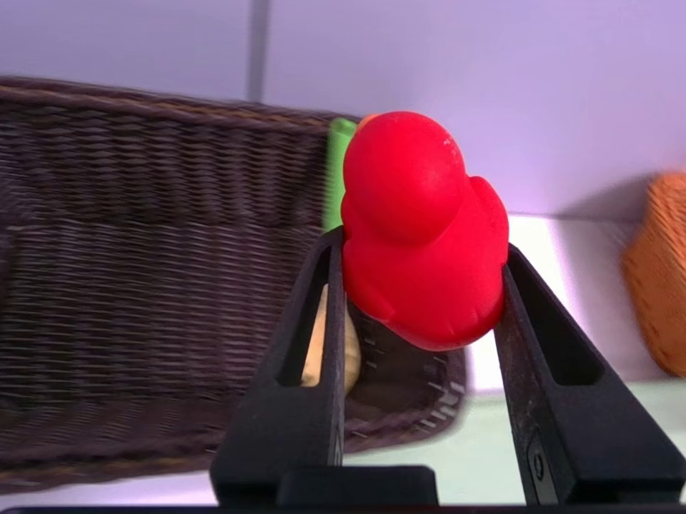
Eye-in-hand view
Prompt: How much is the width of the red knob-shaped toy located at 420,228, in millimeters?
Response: 38 millimeters.

